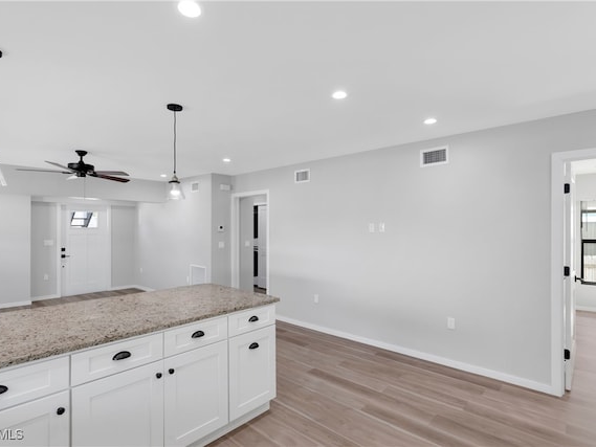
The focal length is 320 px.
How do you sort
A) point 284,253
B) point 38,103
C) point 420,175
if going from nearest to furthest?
point 38,103 → point 420,175 → point 284,253

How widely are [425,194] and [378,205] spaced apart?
598 mm

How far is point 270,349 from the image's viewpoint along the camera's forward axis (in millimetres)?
2671

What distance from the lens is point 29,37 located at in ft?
5.39

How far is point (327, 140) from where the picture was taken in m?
3.77

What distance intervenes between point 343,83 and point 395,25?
0.66 m

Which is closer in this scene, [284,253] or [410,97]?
[410,97]

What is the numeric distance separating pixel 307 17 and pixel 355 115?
1.47 meters

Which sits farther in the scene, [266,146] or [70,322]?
[266,146]

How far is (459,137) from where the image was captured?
3536 millimetres

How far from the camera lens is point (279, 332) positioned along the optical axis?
15.3ft

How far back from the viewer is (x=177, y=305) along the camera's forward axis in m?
2.42

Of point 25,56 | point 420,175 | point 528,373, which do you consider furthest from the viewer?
point 420,175

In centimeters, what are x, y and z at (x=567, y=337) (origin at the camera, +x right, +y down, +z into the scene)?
(246, 105, 301)

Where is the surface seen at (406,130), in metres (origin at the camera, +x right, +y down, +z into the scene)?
(1.14, -0.98, 3.40)

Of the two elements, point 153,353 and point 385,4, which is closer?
point 385,4

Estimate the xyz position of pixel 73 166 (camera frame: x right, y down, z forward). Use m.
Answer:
(-2.49, -0.63, 3.43)

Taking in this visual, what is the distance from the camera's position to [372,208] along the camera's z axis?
4201mm

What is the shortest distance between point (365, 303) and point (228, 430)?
2.40 meters

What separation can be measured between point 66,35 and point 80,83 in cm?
65

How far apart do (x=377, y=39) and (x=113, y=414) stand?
8.34 feet

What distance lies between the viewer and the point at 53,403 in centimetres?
153

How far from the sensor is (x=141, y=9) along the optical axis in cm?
146
